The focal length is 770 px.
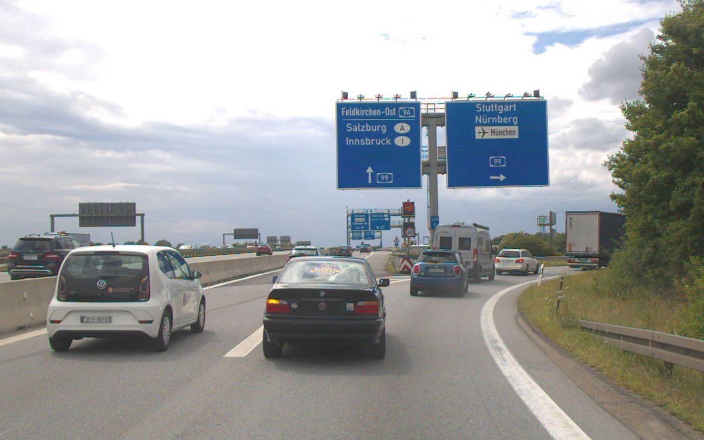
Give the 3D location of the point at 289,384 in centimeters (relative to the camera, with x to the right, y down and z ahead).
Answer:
(-69, 174, 853)

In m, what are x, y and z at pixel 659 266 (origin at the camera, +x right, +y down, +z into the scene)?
(9.43, 1.34, 23.17)

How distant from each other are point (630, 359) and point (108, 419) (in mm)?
6264

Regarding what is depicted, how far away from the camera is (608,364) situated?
9.66 metres

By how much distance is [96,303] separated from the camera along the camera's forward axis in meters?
9.80

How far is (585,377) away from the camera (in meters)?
9.07

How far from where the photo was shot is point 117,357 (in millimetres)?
10724

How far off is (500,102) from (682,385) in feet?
151

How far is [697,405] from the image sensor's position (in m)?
6.98

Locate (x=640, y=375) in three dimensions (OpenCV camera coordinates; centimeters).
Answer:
(322, 165, 840)

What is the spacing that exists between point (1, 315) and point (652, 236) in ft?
64.2

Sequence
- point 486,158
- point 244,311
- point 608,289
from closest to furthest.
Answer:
point 244,311, point 608,289, point 486,158

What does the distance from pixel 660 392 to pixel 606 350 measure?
2.76 m

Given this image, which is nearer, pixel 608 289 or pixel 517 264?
pixel 608 289

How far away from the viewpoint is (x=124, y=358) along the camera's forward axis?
34.6 ft

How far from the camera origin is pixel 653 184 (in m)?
23.4

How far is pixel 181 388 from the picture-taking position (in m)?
8.27

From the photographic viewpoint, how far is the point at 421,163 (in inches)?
2034

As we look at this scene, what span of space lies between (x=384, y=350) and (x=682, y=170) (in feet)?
53.0

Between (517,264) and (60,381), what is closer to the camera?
(60,381)

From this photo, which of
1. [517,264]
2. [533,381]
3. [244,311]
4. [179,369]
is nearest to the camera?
[533,381]

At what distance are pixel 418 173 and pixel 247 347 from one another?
41078mm

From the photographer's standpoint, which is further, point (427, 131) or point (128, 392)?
point (427, 131)
